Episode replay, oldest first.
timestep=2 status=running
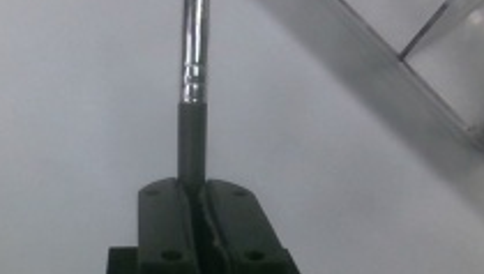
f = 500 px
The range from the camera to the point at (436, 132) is 16.9cm.
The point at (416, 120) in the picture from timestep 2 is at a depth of 17.0cm.
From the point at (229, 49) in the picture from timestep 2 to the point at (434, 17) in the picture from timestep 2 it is 6.5cm.
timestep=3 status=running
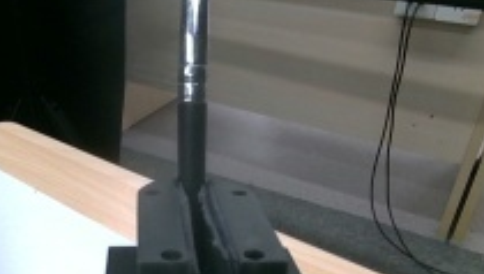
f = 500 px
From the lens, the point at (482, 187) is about 139.1cm away.
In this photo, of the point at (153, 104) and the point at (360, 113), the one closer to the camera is the point at (360, 113).
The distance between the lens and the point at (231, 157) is 182.5cm.
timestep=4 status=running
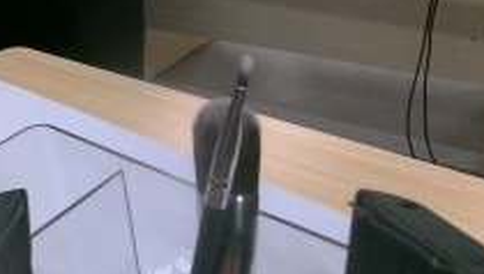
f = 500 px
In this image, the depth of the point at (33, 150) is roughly 17.2cm.
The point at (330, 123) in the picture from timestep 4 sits 166.7cm from the camera.
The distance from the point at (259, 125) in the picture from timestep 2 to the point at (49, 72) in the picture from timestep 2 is 7.4cm.
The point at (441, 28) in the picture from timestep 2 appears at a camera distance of 17.6cm.
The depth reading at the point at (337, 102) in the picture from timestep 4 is 163.4cm.
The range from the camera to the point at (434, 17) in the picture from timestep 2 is 17.7cm.
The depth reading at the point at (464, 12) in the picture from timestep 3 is 121.7cm.
